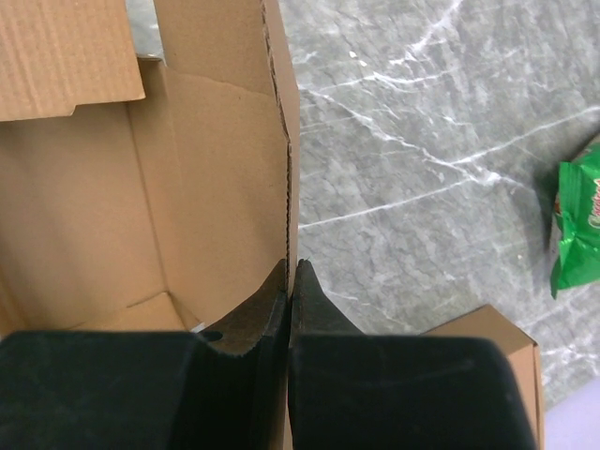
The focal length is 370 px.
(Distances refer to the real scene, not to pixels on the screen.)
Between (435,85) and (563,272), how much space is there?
225 mm

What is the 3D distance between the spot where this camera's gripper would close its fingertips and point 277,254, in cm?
1.1

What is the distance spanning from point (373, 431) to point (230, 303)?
19.4cm

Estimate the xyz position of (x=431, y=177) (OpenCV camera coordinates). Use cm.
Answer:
(11.0, -4.0, 32.4)

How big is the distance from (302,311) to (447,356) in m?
0.061

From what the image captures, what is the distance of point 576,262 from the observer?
1.127 ft

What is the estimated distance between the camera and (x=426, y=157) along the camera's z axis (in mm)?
316

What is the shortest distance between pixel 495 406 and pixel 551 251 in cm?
42.1

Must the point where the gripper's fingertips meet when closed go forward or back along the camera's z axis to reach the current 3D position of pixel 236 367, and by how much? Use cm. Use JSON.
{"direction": "back", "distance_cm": 10.3}

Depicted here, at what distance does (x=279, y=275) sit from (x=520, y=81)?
30.9cm

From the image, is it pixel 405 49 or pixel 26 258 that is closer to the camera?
pixel 26 258

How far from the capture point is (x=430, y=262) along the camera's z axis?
0.355 meters

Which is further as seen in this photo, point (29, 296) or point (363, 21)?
point (363, 21)

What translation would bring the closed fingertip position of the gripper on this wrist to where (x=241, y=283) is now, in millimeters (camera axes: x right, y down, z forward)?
(-29, 14, 45)

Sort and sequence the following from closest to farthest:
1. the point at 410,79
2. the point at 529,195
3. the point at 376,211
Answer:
the point at 410,79, the point at 376,211, the point at 529,195

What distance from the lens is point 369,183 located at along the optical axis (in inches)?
12.20

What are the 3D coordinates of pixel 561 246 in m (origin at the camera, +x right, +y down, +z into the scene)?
(0.235, 0.021, 0.337)

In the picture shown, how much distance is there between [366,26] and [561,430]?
575 millimetres

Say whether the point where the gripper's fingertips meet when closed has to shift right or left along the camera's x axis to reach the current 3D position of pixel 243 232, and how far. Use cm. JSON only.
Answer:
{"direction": "left", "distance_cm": 2.5}

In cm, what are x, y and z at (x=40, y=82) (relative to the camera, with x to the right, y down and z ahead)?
(-10.7, -5.6, 14.6)

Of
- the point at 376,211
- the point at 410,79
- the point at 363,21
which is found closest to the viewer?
the point at 363,21

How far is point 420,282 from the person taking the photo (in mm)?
360

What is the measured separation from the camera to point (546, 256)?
396mm

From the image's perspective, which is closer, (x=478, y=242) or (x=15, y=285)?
(x=15, y=285)

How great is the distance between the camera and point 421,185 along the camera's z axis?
32.4cm

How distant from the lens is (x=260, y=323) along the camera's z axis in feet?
0.273

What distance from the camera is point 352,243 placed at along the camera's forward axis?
32.5 cm
